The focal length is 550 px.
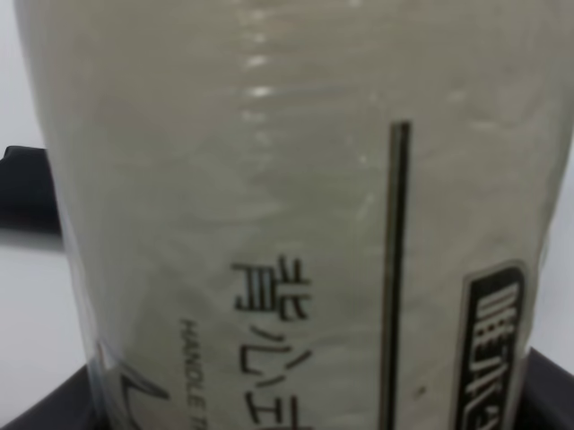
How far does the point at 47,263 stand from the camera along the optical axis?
0.42 m

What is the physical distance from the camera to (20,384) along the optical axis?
1.262 feet

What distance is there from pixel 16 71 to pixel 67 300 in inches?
8.93

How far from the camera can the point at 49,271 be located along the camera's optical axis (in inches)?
16.31

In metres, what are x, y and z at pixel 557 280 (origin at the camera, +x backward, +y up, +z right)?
(-0.352, -0.041, 0.171)

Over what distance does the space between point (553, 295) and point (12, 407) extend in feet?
1.21

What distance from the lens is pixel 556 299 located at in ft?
1.14

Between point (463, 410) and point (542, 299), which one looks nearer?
point (463, 410)

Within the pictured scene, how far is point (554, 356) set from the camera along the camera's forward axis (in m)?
0.34

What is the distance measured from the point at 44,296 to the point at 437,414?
389 millimetres

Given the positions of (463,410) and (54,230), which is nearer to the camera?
(463,410)

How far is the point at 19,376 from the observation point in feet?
1.27

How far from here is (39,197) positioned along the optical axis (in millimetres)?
395

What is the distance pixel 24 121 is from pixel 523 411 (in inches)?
18.98

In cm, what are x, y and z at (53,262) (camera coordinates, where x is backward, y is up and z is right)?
(-41.7, -3.5, -17.9)

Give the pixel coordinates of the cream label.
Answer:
(296,225)

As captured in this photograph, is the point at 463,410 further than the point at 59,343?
No

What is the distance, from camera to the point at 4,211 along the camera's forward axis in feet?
1.33
